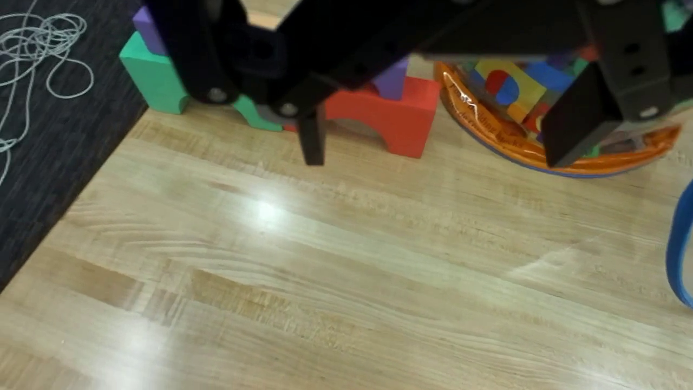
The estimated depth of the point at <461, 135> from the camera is 0.362 metres.
